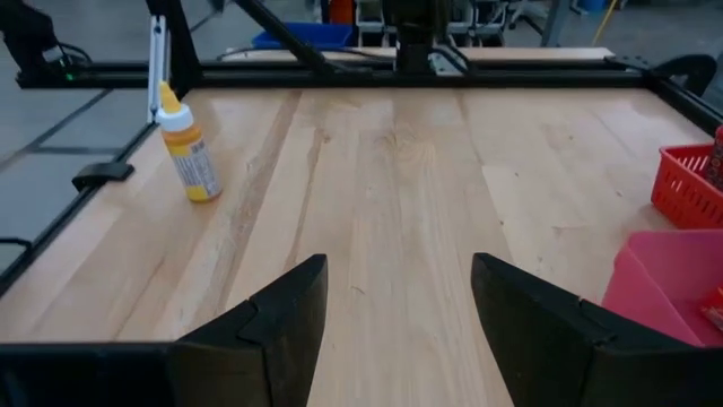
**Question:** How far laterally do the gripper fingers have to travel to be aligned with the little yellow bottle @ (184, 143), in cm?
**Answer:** Left 17.4 cm

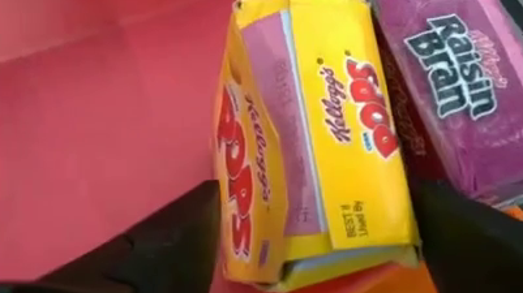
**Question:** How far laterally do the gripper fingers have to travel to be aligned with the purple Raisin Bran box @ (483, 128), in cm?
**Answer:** Right 4.4 cm

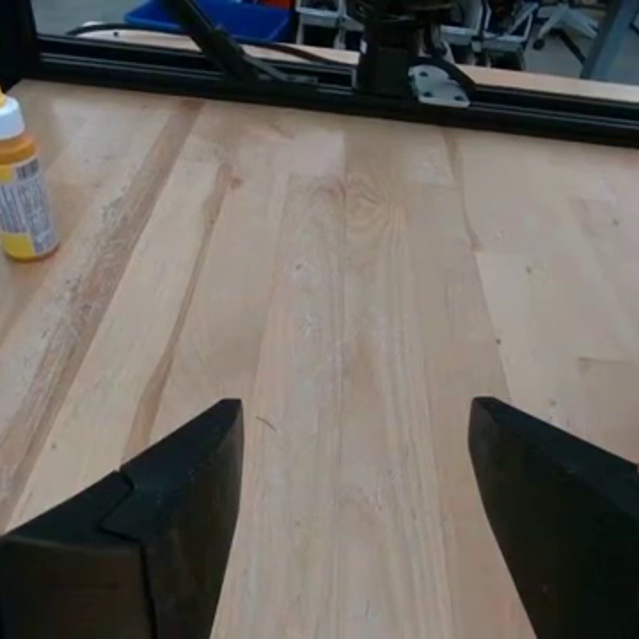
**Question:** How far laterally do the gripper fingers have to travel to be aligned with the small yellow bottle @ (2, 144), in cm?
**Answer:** Left 17.4 cm

